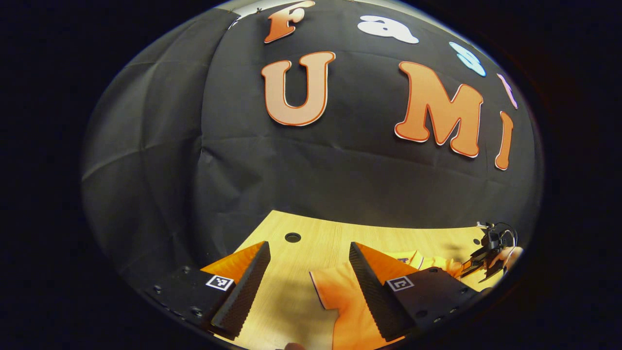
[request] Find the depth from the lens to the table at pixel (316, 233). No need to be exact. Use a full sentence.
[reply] In camera coordinates, the table at pixel (316, 233) has a depth of 51 cm.
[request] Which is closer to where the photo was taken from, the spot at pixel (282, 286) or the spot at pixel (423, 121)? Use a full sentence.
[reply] Weighing the spot at pixel (282, 286) against the spot at pixel (423, 121) for camera distance, the nearer is the spot at pixel (282, 286).
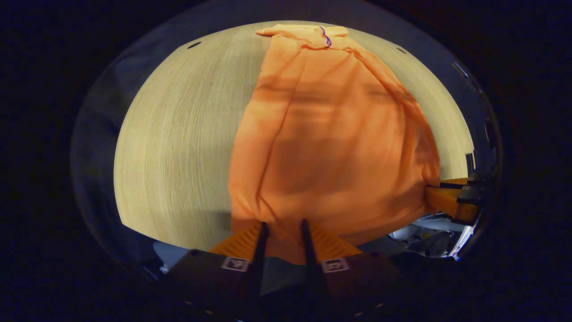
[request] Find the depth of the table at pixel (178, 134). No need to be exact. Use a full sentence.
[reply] In camera coordinates, the table at pixel (178, 134) has a depth of 15 cm.
